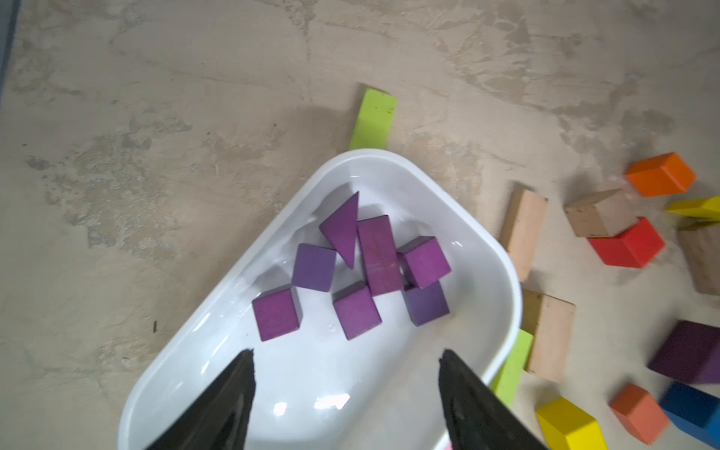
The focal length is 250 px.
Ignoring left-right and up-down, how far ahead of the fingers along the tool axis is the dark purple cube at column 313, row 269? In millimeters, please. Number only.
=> 91
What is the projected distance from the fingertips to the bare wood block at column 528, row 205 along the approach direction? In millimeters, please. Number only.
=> 145
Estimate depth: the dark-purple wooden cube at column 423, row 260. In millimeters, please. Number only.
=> 198
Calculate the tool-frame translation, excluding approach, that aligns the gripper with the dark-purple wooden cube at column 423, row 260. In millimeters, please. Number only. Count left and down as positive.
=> [-60, 29]
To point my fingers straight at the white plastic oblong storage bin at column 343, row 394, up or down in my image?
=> down
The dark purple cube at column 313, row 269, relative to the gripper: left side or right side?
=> left
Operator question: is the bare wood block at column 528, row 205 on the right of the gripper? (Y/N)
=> Y
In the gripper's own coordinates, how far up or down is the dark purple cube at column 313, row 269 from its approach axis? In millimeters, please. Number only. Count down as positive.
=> 30
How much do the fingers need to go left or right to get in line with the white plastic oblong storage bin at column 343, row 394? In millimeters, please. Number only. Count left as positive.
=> 3
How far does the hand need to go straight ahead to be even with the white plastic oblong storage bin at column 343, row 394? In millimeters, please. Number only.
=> 65
